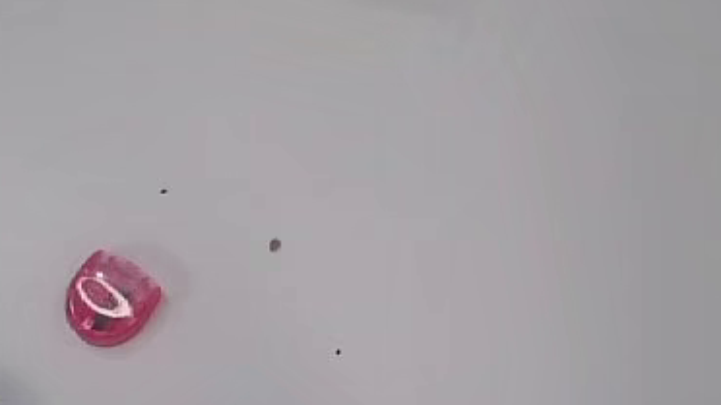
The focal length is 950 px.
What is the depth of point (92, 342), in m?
0.422
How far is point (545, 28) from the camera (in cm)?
47.5
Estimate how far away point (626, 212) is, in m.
0.454
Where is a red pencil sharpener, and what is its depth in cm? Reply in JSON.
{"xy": [115, 299], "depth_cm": 42.0}
